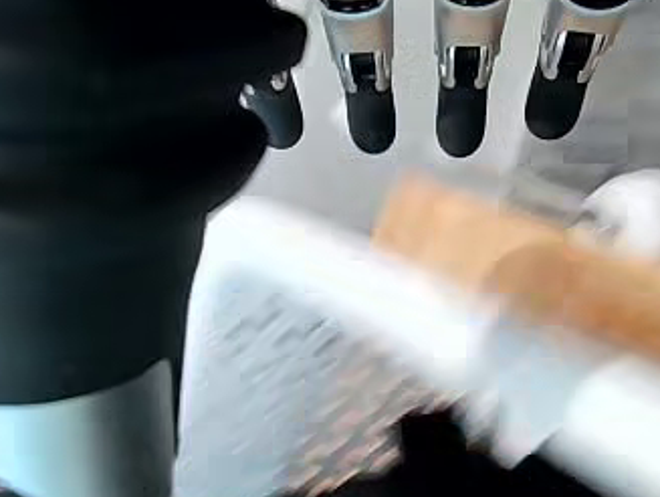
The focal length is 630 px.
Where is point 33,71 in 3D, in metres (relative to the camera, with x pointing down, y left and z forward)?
(-0.011, 0.019, 0.045)

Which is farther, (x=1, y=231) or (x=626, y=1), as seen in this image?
(x=626, y=1)

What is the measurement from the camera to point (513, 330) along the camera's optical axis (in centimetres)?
12.2

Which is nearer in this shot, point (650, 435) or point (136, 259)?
point (136, 259)

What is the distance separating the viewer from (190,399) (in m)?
0.187

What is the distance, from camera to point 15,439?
5.7cm

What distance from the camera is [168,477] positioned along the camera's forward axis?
7.0 centimetres

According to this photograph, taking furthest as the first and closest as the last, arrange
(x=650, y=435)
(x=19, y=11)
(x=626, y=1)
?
(x=626, y=1), (x=650, y=435), (x=19, y=11)

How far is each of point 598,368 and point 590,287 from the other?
119 mm

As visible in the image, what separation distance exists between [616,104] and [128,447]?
75.3 cm

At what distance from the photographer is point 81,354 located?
0.183 feet

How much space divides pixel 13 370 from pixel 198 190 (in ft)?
0.068

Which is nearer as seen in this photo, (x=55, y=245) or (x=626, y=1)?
(x=55, y=245)

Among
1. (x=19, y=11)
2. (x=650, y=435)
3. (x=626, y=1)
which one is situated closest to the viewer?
(x=19, y=11)

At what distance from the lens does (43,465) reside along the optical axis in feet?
0.194

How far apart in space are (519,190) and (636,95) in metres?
0.172

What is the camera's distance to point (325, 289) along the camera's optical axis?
0.160 m

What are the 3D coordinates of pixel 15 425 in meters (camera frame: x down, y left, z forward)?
(0.015, 0.026, 0.057)

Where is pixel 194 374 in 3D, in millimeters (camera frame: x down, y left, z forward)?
(36, 38, 185)

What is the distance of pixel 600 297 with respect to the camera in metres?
0.211

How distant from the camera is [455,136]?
0.603 ft
